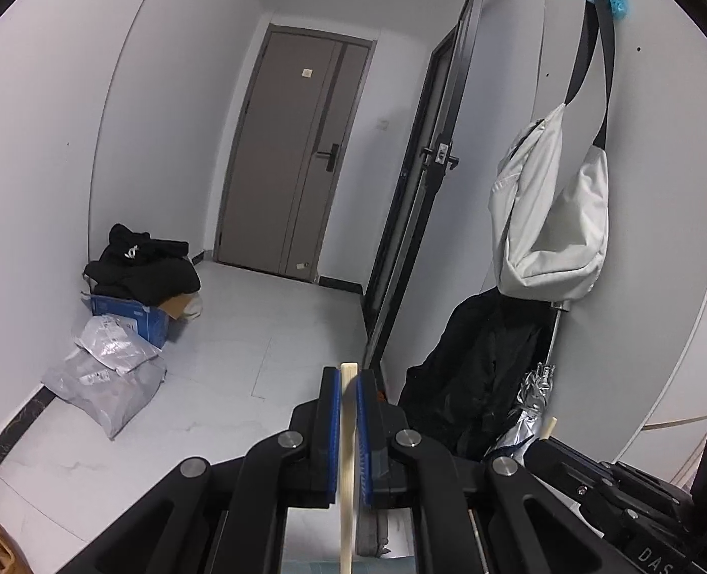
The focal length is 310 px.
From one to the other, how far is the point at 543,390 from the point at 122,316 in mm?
1308

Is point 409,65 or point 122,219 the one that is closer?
point 122,219

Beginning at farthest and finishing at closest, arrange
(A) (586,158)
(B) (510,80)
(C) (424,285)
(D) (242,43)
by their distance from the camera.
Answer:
(D) (242,43), (C) (424,285), (B) (510,80), (A) (586,158)

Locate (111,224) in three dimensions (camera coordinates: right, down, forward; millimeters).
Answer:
(-1011, -281, 1003)

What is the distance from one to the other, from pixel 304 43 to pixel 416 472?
8.709 feet

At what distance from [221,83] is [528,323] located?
2207 millimetres

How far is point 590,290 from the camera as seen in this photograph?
0.378 metres

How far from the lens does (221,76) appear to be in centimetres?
158.3

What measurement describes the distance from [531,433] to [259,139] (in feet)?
7.874

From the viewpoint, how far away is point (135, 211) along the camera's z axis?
1.182 metres

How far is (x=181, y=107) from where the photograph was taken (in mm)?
1278

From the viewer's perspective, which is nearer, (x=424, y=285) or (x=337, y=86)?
(x=424, y=285)

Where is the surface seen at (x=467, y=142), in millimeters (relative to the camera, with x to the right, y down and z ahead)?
(360, -460, 869)

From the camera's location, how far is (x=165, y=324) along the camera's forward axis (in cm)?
118.4

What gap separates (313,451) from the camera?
0.240 feet

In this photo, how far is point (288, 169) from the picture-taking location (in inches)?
86.85

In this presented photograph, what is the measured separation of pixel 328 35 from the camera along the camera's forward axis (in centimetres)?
182.8

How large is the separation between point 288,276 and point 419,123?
60.68 inches

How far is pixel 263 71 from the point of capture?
1908mm

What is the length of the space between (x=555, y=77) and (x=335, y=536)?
1.287 m

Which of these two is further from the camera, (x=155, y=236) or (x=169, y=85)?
(x=155, y=236)

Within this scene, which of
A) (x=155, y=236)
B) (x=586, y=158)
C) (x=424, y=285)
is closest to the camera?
(x=586, y=158)

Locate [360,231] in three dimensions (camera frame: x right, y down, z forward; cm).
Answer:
(5.8, -43.4, 240.5)
